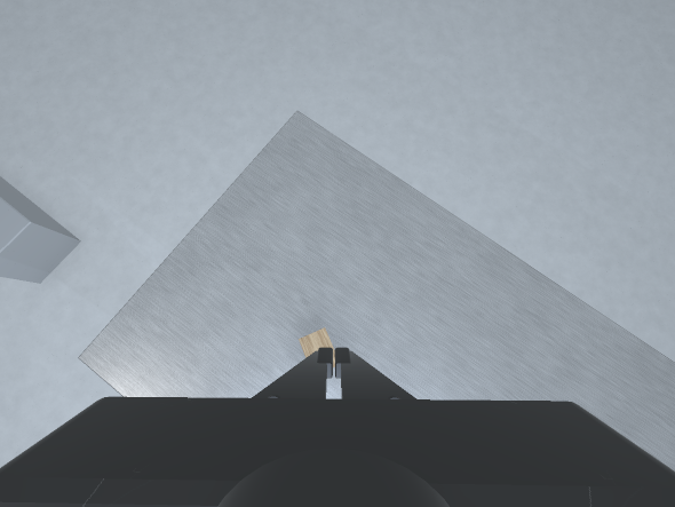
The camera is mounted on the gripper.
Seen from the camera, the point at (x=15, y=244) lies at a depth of 112 cm.
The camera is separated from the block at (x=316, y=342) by 41 cm.
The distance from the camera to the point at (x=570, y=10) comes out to 185 cm.
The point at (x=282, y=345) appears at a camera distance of 46 cm.
